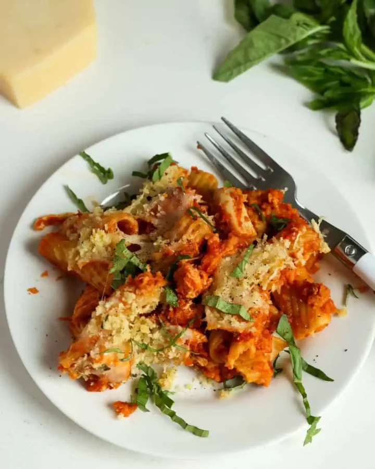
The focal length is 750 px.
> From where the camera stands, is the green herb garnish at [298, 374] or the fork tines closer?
green herb garnish
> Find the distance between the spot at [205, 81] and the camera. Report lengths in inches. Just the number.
20.2
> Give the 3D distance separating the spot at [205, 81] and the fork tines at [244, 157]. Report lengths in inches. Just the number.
3.4
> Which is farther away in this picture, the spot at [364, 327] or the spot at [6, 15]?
spot at [6, 15]
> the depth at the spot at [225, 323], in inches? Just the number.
15.0
